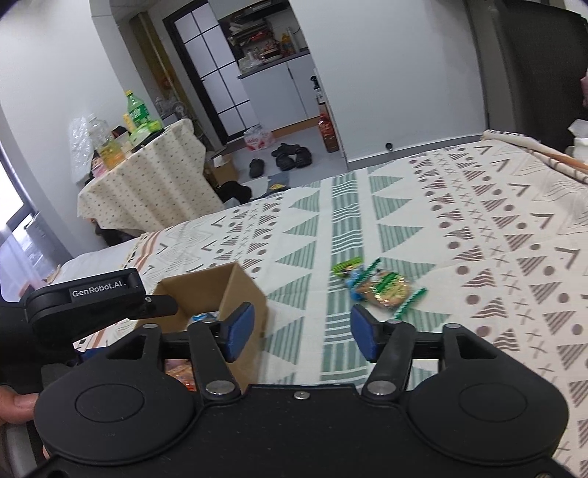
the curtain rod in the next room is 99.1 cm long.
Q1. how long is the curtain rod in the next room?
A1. the curtain rod in the next room is 99.1 cm long.

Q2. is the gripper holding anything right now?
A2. no, nothing

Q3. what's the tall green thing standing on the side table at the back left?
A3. a bottle

Q4. In this image, is the point at (x=268, y=156) over 68 in away from the camera? True or false?
A4. True.

Q5. Which of these two is further from the camera: the bedspread at (x=478, y=228), the dotted cloth at (x=147, y=184)? Use a full sentence.
A5. As for the bedspread at (x=478, y=228) and the dotted cloth at (x=147, y=184), the farther away is the dotted cloth.

Q6. Does the point at (x=462, y=316) appear closer to the camera than the point at (x=95, y=336) in this picture? True or false?
A6. True.

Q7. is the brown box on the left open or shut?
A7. open at the top

